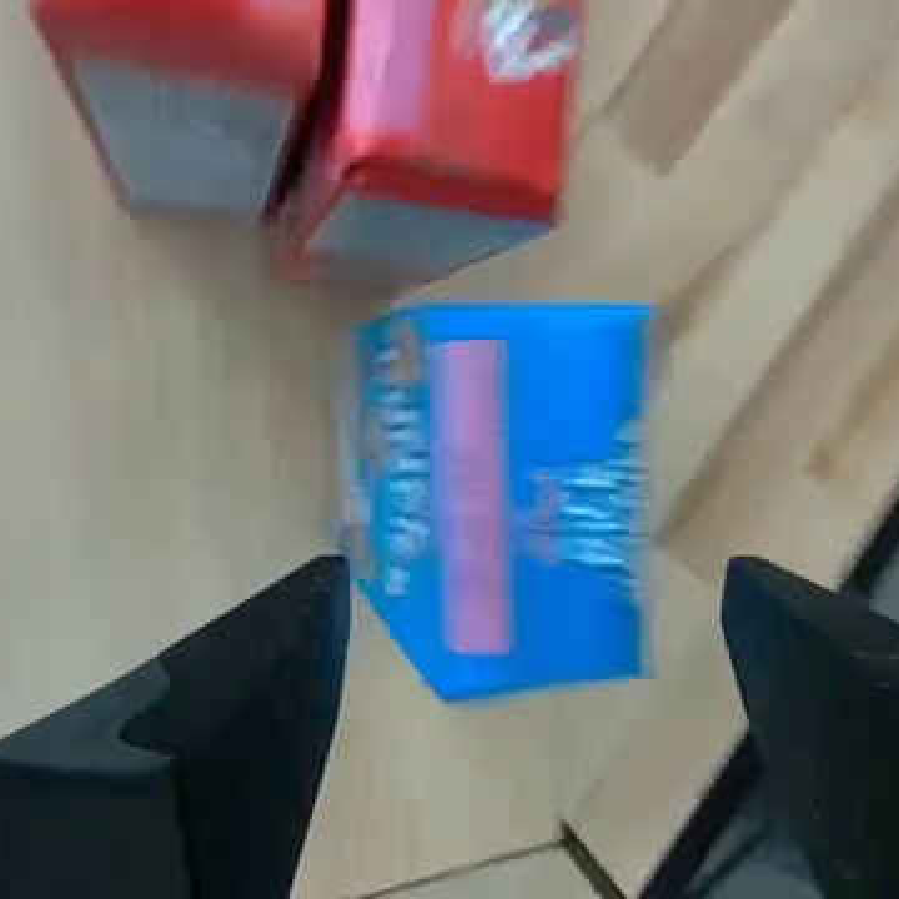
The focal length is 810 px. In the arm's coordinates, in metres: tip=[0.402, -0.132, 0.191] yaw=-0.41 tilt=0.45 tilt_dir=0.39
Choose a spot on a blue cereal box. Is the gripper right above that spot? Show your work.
Blue cereal box: pixel (495, 390)
Going straight down, the gripper lands at: (477, 563)
Gap right in the picture ≈ 0.003 m
Gap up in the picture ≈ 0.030 m
Picture right, in the arm's axes = (cos(yaw), sin(yaw)) = (cos(-0.41), sin(-0.41)) = (0.917, -0.399)
Picture up, in the arm's axes = (-sin(yaw), cos(yaw)) = (0.399, 0.917)
Move = gap right × picture right + gap up × picture up = 0.003 × (0.917, -0.399) + 0.030 × (0.399, 0.917) = (0.015, 0.026) m
Target = tip + move = (0.402, -0.132) + (0.015, 0.026) = (0.417, -0.106) m
Distance to move = √(0.015² + 0.026²) = 0.030 m
Lined up (within 0.02 m)? 0.030 ≥ 0.02, so no
